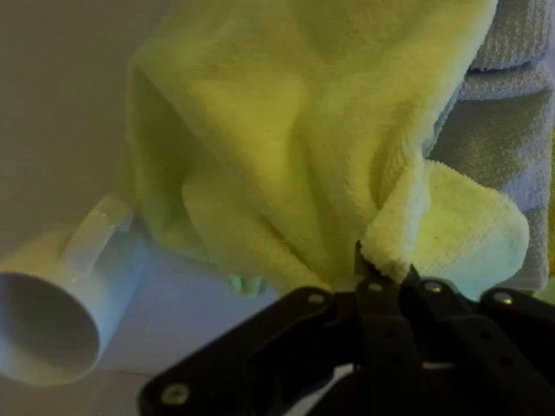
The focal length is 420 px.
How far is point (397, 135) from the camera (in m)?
0.152
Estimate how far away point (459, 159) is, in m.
0.276
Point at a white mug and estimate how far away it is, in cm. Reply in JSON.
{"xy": [40, 308], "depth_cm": 29.0}
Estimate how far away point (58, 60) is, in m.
0.275
